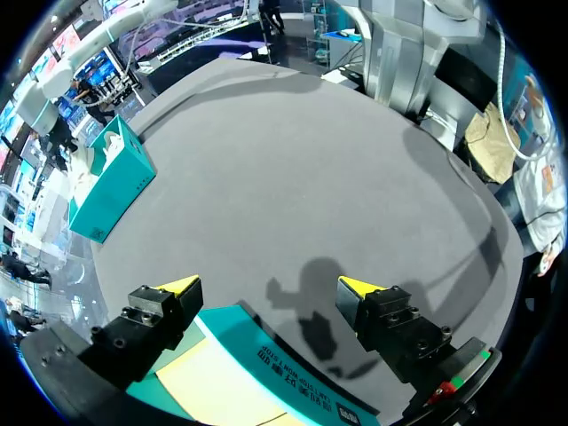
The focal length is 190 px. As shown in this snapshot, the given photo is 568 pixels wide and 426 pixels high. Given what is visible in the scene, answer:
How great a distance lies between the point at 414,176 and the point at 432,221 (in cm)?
10.6

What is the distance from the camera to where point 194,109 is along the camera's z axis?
53.9 cm

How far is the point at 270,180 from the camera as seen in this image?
37.1 centimetres

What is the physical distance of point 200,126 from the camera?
0.49 metres

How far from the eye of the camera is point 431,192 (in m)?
0.30

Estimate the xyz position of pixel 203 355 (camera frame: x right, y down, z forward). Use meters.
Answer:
(-0.136, 0.261, 0.249)

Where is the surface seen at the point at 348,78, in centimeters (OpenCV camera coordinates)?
(40.7, -77.7, 82.9)

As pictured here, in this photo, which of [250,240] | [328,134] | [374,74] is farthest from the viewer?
[374,74]

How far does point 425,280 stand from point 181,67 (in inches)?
107.48

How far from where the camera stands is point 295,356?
23.7 cm

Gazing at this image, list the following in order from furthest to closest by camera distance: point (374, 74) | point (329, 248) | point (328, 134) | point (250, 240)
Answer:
point (374, 74) → point (328, 134) → point (250, 240) → point (329, 248)

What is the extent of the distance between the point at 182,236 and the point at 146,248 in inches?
4.43

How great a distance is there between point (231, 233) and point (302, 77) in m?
0.56

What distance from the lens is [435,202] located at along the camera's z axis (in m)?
0.29

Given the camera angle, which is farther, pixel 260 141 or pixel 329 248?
pixel 260 141

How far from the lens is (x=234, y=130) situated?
1.477ft

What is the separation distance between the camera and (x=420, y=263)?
0.26 meters

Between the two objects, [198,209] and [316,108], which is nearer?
[198,209]

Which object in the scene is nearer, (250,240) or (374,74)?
(250,240)

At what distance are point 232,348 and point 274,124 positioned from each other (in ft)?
1.51

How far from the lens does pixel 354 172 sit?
0.35 meters

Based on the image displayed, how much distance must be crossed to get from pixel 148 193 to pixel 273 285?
0.41 metres

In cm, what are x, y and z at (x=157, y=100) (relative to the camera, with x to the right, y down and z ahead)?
(-60.7, -56.3, 67.4)
